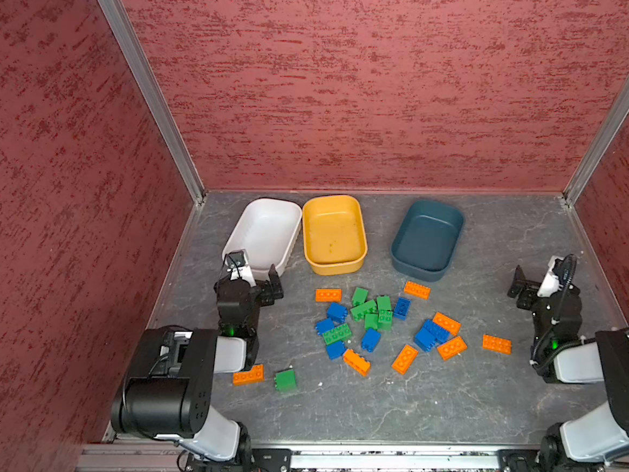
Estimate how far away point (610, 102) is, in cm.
103.5
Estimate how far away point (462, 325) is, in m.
0.956
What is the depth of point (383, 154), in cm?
115.8
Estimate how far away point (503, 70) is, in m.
0.953
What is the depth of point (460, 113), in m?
1.043
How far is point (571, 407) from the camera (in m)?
0.842
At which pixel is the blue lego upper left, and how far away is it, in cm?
(336, 311), 95.9 cm
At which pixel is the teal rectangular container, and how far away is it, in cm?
(423, 243), 113.5 cm
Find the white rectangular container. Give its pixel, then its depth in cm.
(266, 229), 114.9 cm
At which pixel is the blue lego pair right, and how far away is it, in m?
(430, 335), 0.913 m
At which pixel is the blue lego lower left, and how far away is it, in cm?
(334, 351), 90.9 cm
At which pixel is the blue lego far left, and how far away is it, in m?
(324, 325), 0.940 m
